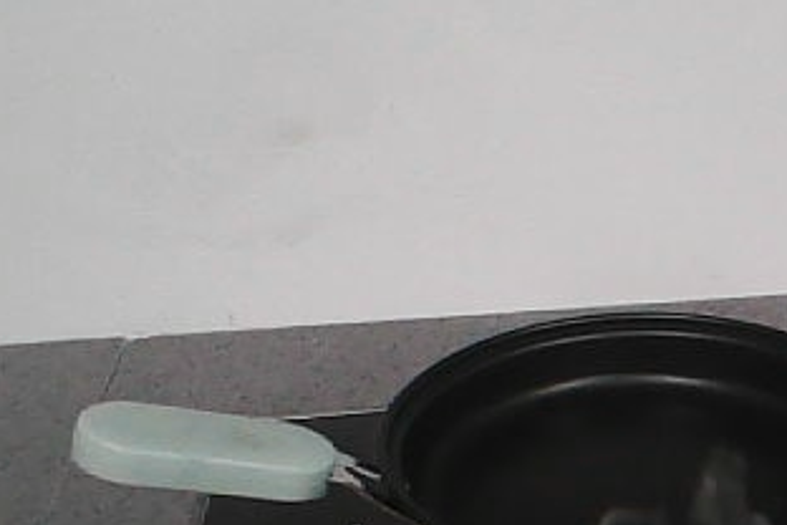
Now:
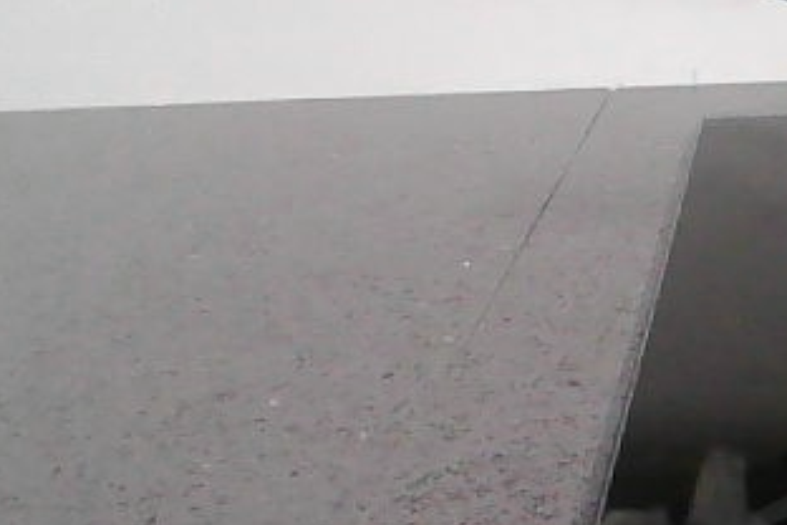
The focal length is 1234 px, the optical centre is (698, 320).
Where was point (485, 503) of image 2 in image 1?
out of view
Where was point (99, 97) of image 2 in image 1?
out of view
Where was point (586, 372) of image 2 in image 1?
out of view
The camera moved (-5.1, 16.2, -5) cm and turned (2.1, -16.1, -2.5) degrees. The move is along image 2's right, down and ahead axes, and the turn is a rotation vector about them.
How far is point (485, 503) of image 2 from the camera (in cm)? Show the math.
In image 1: out of view, so can't triangulate
Estimated depth ≈ 31.0 cm
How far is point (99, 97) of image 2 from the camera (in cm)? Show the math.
In image 1: out of view, so can't triangulate
Estimated depth ≈ 74.7 cm
